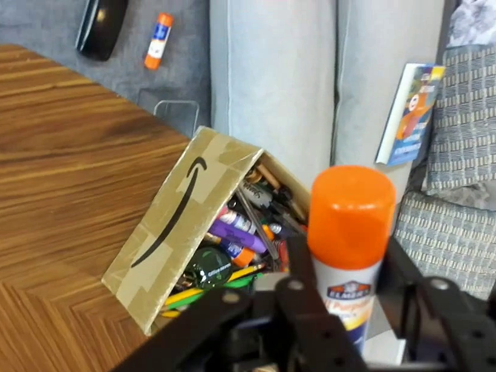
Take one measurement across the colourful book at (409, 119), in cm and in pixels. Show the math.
Real size: about 28.0 cm
Edge pixels: (395, 166), (426, 63)
Size in the image = sqrt((426 - 395)^2 + (166 - 63)^2) = 108 px
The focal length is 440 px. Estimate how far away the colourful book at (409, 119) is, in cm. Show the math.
Distance from the camera = focal length * real size / size in the image = 440 * 28.0 / 108 = 114.1 cm
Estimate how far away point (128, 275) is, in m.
0.443
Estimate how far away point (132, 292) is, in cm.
42.7
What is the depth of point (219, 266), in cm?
47.7
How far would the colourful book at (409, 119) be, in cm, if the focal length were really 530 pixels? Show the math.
Distance from the camera = focal length * real size / size in the image = 530 * 28.0 / 108 = 137.4 cm
